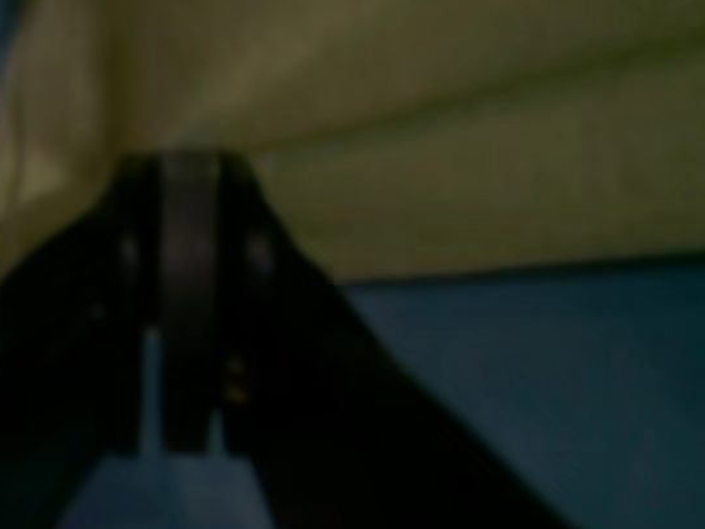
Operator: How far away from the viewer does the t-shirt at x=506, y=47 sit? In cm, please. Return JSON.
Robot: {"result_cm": 12.9}
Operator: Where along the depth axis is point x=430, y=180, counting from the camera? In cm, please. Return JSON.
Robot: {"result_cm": 13.0}
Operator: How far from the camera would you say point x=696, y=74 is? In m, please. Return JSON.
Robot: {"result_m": 0.127}
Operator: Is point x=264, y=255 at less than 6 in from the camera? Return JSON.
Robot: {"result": true}
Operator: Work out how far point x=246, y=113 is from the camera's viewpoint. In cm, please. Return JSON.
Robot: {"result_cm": 12.5}
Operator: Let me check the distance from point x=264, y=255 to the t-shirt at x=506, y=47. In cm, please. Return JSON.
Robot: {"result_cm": 6.6}
